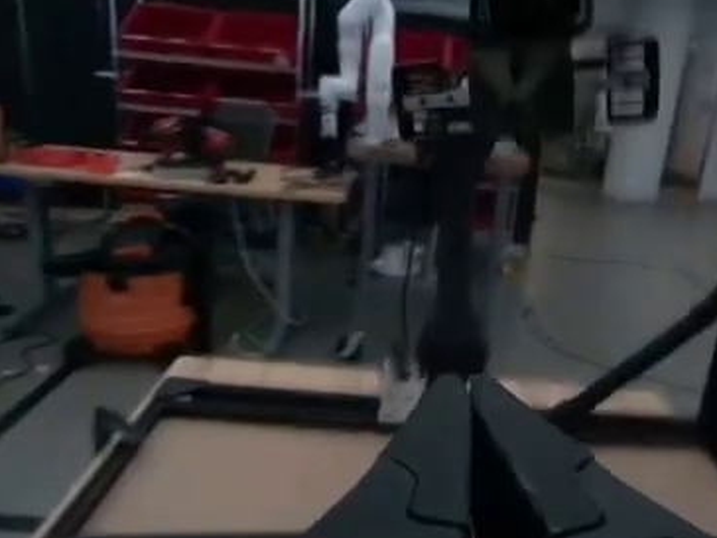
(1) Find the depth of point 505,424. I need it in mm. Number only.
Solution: 84
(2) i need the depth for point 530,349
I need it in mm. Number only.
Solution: 3116
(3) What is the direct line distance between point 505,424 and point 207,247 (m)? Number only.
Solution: 3.141
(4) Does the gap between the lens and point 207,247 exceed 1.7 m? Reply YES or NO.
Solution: YES
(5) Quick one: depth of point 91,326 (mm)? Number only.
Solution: 2864
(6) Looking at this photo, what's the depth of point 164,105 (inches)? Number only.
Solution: 159.7
